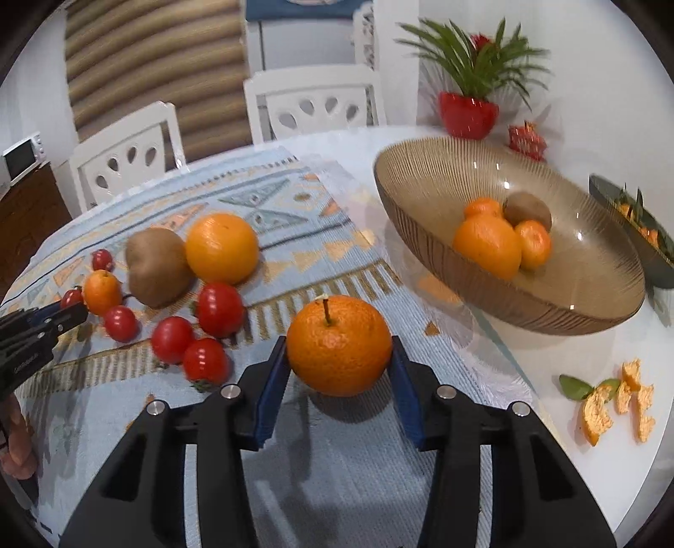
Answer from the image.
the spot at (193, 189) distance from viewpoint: 0.305 meters
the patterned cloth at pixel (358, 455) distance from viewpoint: 0.104 meters
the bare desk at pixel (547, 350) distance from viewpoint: 0.146 meters
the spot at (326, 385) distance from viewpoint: 0.100 meters
